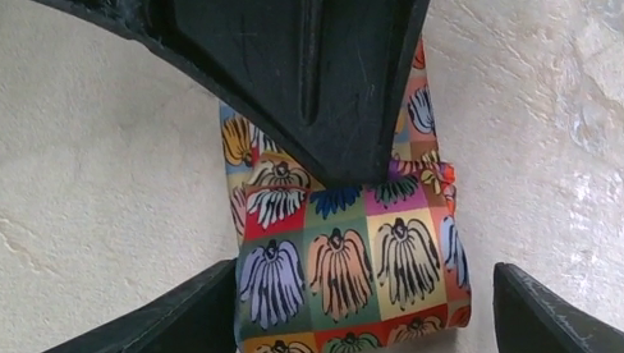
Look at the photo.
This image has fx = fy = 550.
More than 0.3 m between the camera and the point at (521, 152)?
no
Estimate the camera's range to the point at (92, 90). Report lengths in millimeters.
about 206 mm
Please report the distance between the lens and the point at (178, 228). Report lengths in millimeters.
about 191 mm
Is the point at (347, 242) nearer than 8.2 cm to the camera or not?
no
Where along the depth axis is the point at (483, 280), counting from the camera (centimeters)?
about 17.5 cm
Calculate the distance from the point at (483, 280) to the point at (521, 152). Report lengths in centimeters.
about 4.7 cm
